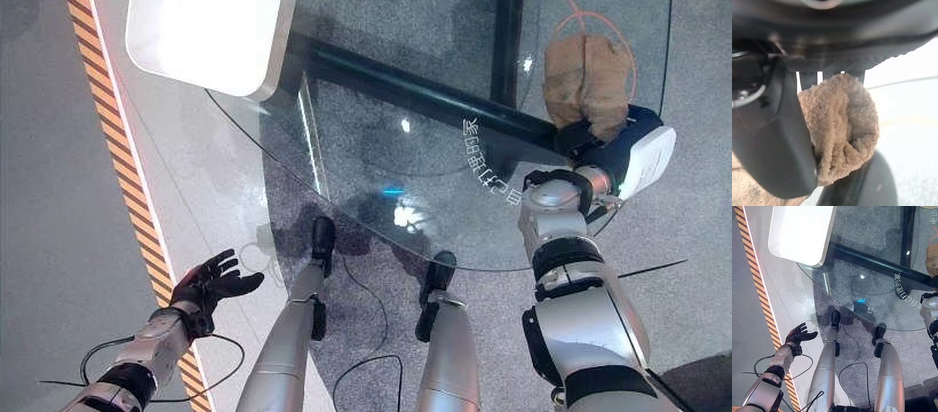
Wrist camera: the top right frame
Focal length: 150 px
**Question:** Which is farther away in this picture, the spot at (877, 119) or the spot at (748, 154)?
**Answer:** spot at (877, 119)

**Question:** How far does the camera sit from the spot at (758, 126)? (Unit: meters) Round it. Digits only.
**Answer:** 0.05

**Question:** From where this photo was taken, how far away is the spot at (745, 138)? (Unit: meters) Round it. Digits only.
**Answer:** 0.05

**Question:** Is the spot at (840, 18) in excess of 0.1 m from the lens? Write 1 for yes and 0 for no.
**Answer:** 0

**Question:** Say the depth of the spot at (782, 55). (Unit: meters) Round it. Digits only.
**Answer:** 0.06

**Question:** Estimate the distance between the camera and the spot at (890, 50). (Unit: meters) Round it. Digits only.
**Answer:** 0.07

